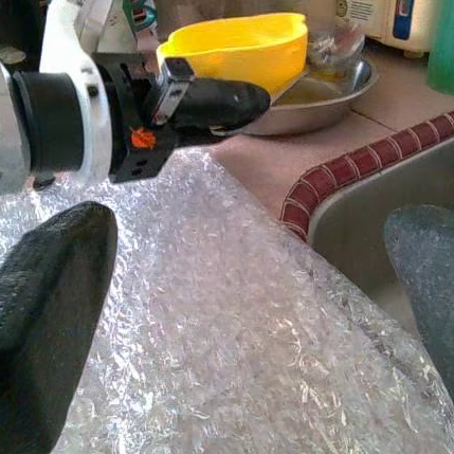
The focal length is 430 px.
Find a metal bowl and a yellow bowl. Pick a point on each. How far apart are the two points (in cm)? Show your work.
Metal bowl: at (318, 111), depth ≈ 29.2 cm
Yellow bowl: at (259, 50), depth ≈ 27.2 cm
Difference in the image plane ≈ 5.5 cm
Depth difference = 29.2 - 27.2 = 2.0 cm
Total distance = √(difference in the image plane² + depth difference²) = √(5.5² + 2.0²) = 5.9 cm
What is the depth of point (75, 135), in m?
0.187
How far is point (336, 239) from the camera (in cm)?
28.4
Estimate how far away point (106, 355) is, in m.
0.152
